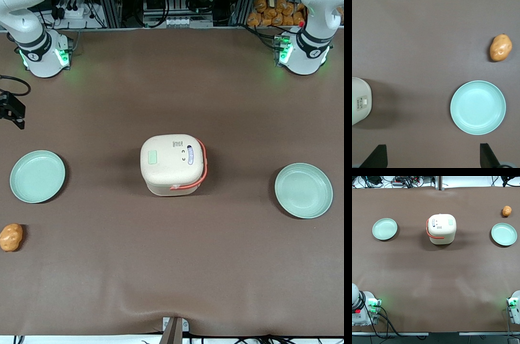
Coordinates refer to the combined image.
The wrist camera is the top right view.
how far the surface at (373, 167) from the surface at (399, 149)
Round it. Around 54 cm, point to point.
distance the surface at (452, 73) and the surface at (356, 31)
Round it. Best guess: 39 cm.
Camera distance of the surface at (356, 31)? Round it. 60 cm.
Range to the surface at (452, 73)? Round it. 58 cm from the camera.
